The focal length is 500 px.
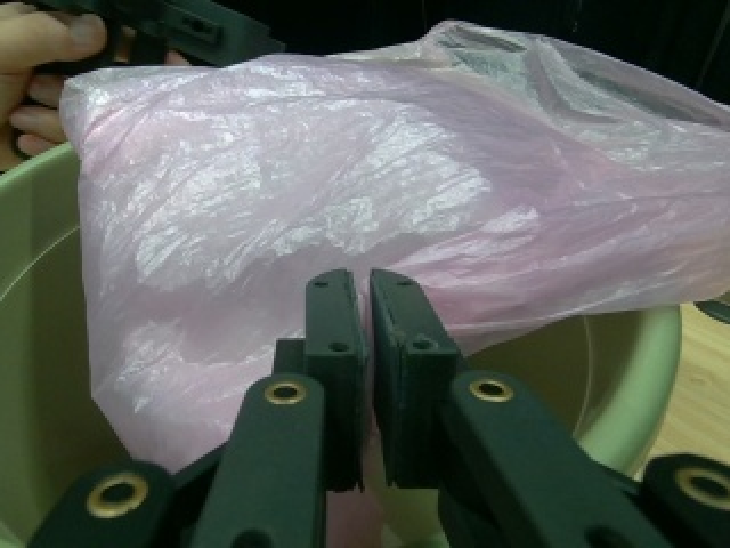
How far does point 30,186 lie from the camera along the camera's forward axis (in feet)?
0.585

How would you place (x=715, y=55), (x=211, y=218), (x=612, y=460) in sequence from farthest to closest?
(x=715, y=55) → (x=211, y=218) → (x=612, y=460)

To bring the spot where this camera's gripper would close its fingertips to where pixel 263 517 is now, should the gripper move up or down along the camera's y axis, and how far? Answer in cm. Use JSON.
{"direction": "down", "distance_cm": 1.8}

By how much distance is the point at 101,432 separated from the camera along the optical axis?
0.638 feet

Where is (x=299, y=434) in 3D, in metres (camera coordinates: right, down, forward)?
(-0.008, 0.020, 0.060)

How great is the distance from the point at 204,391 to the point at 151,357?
2.3 cm

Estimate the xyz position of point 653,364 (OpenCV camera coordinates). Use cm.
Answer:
(6.1, 1.9, 11.1)

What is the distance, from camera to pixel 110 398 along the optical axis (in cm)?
12.1

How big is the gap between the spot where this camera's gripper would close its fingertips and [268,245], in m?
0.041

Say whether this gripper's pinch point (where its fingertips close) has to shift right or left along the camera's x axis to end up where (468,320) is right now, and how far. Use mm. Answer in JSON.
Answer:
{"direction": "right", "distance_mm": 27}

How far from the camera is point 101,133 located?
165 millimetres

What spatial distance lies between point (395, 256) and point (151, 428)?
0.246 ft

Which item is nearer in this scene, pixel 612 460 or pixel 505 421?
pixel 505 421

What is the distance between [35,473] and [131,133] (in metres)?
0.120

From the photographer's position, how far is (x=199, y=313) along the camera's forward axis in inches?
5.24

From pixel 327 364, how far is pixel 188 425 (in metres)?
0.047

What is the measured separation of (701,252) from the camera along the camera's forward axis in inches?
5.68

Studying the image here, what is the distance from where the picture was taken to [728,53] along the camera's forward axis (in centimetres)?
175.9

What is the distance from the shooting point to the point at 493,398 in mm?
70

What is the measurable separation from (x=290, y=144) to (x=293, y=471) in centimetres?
13.4

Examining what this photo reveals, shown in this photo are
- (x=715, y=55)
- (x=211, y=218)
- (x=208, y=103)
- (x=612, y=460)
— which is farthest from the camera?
(x=715, y=55)

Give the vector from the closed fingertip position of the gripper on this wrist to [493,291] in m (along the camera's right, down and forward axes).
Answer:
(0.034, -0.002, 0.015)

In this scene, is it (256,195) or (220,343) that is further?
(256,195)

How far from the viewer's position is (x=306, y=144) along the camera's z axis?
16.9 centimetres

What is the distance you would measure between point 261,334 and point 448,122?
10.6cm

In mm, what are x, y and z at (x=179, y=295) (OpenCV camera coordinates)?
(-52, 6, 135)
